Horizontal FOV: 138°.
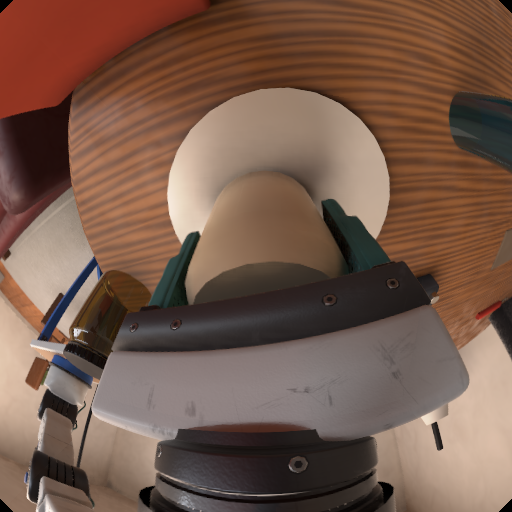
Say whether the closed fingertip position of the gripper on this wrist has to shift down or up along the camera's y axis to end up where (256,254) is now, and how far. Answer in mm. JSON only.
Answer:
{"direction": "down", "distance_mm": 20}

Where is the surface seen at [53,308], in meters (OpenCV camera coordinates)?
(-1.943, 0.504, 1.336)

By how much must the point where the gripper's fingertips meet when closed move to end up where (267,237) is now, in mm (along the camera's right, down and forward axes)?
(1, 14, -69)

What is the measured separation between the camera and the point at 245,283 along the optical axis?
0.084 m

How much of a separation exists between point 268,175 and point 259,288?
9.3 cm

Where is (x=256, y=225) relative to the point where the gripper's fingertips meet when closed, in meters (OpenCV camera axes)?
(-0.003, 0.009, -0.065)

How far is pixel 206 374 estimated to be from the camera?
0.049 meters

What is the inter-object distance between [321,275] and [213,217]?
0.069 m

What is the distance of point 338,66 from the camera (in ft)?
0.365

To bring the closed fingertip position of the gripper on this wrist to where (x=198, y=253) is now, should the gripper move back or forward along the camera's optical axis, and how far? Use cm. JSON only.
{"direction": "back", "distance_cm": 5.7}

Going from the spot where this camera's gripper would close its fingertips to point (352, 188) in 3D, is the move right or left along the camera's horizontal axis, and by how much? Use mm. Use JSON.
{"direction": "right", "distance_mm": 79}

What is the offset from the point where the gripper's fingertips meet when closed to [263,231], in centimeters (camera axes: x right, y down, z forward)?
(-0.1, 1.1, -6.7)

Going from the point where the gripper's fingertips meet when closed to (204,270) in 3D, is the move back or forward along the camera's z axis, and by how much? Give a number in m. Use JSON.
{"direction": "back", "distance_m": 0.064}

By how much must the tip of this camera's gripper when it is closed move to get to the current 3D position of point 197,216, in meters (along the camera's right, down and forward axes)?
(-0.055, -0.014, 0.030)

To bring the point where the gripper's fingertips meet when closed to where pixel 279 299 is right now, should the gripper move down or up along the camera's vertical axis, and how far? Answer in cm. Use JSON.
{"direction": "down", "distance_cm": 3.4}

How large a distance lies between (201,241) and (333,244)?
0.213 ft

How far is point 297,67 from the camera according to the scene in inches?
4.54

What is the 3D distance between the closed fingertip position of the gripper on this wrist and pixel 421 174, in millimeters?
178

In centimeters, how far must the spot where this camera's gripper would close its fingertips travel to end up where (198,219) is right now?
6.4

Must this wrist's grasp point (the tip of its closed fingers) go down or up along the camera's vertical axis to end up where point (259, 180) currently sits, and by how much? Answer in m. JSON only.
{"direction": "up", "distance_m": 0.030}
